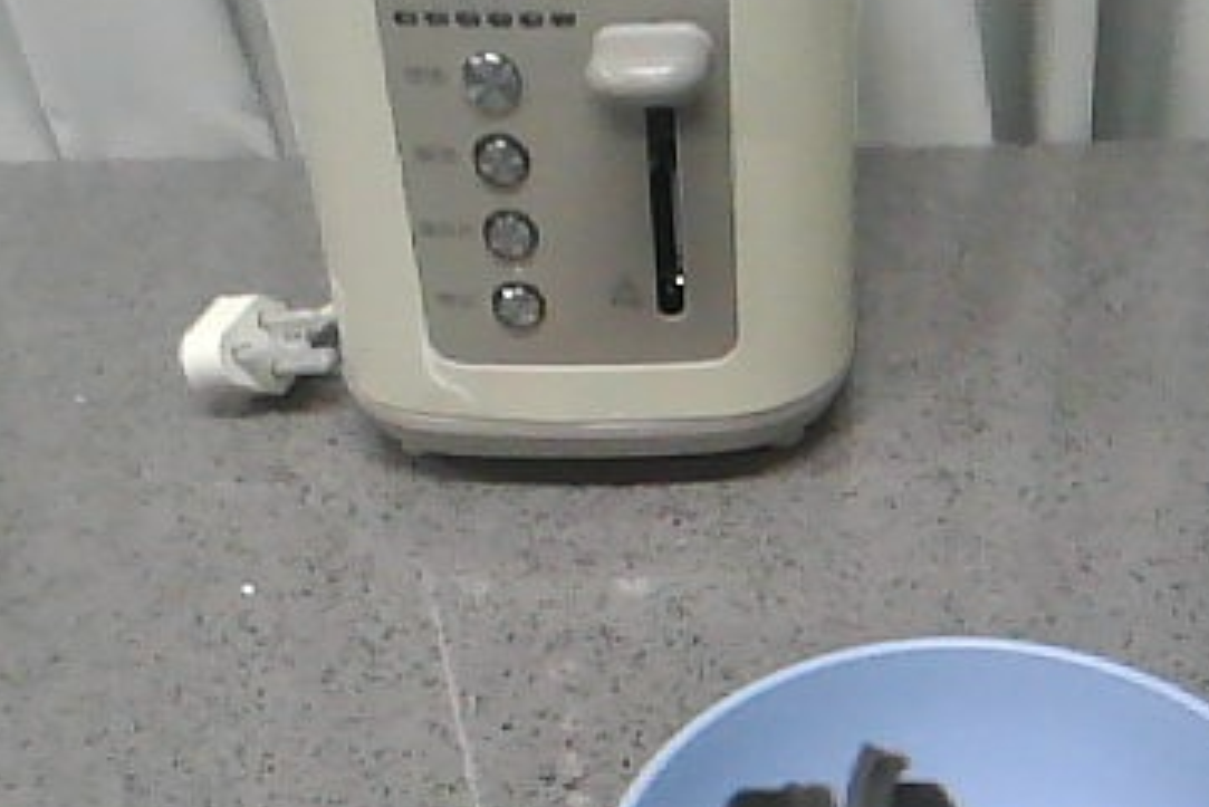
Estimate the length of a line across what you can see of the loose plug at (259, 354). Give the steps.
True span ≈ 3.3 cm
Edge pixels: (259, 296), (259, 403)
Span in pixels = 403 - 296 = 107 px
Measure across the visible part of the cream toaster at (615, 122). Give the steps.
True span ≈ 14.2 cm
Edge pixels: (295, 119), (851, 125)
Span in pixels = sqrt((851 - 295)^2 + (125 - 119)^2) = 556 px
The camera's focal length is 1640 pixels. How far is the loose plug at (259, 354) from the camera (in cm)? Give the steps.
Depth = focal length * true span / span in pixels = 1640 * 3.3 / 107 = 50.6 cm
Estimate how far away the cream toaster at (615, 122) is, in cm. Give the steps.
Depth = focal length * true span / span in pixels = 1640 * 14.2 / 556 = 41.9 cm
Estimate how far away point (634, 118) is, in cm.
40.6
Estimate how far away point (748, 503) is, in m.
0.471
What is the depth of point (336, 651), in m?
0.419
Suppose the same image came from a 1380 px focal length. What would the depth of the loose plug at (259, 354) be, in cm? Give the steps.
Depth = focal length * true span / span in pixels = 1380 * 3.3 / 107 = 42.6 cm
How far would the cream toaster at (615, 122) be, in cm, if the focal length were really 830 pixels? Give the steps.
Depth = focal length * true span / span in pixels = 830 * 14.2 / 556 = 21.2 cm
